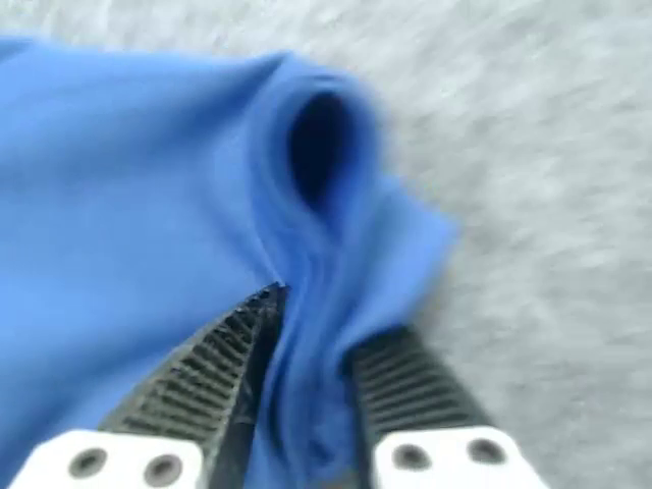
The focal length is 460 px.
Point (317, 35) is how far from the camera, in m?
Answer:
roughly 0.137 m
So how far away from us is point (265, 56) in this picture, in m?
Answer:
roughly 0.132 m
Estimate the distance from the camera to point (509, 350). Use m.
Answer:
roughly 0.126 m
Depth estimate for point (558, 143), please. Use m.
Answer:
roughly 0.128 m
Report the point-to-point distance between point (265, 56) and point (590, 423). Use m.
Answer:
roughly 0.134 m
From the camera, how far is point (41, 294), in m?
Answer:
roughly 0.135 m
